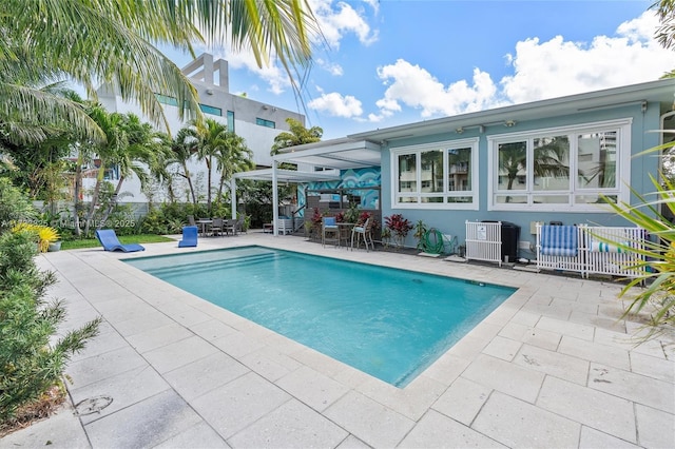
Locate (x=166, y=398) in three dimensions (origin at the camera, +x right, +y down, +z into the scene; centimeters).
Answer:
(-141, 143, 258)

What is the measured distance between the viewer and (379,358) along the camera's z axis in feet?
12.8

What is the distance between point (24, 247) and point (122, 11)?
2630 millimetres

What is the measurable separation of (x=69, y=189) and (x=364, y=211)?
13.0 m

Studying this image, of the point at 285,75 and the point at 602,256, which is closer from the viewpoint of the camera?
the point at 285,75

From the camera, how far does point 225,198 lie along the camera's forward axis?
19.7m

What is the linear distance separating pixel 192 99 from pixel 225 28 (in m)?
2.35

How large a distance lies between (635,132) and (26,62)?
11394 mm

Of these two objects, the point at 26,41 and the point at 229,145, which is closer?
the point at 26,41

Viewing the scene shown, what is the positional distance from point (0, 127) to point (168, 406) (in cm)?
1338

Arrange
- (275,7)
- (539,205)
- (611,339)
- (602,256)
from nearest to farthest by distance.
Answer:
1. (275,7)
2. (611,339)
3. (602,256)
4. (539,205)

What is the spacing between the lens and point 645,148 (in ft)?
22.5

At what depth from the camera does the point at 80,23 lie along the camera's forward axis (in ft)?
10.4

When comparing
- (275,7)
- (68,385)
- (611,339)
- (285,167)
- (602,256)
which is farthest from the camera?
(285,167)

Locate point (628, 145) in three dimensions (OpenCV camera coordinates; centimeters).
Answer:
(636, -172, 687)

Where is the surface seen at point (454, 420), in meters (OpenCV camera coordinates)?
(0.85, 1.43, 2.29)

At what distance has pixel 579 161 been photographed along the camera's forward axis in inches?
296

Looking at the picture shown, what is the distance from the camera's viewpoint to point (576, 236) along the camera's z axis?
6.69 metres

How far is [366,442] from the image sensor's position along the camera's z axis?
6.80ft

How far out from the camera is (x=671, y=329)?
3939 millimetres

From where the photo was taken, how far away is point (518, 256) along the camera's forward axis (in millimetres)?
8203

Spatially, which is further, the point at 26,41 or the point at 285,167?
the point at 285,167

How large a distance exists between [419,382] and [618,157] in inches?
297
